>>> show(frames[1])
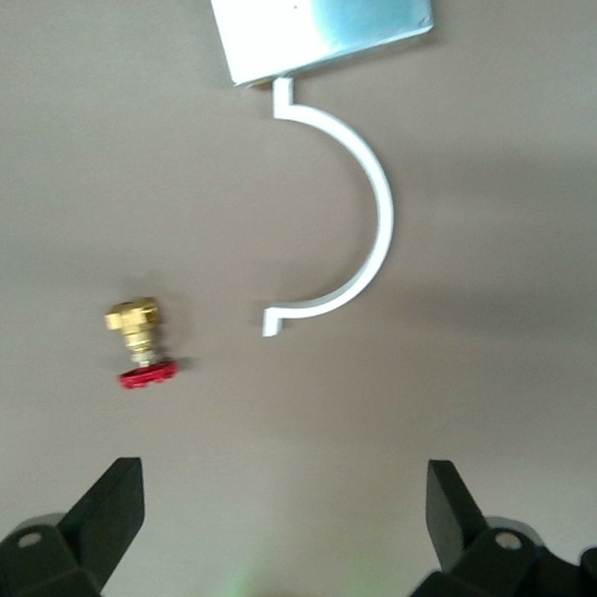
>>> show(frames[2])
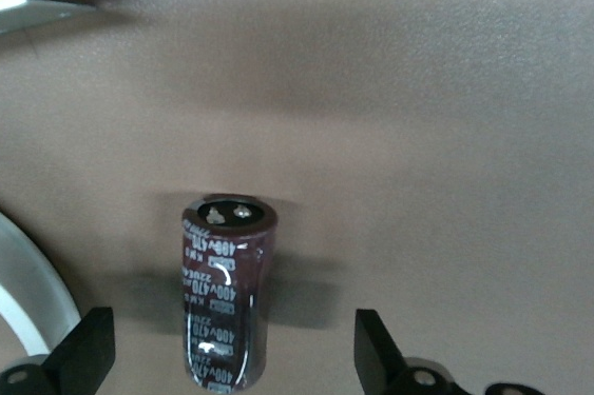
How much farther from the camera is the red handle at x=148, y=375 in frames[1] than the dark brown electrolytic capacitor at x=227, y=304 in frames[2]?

0.289m.

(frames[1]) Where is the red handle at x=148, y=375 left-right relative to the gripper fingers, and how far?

0.134m left.

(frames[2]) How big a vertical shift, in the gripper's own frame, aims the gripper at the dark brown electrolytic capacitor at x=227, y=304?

0.026m up.

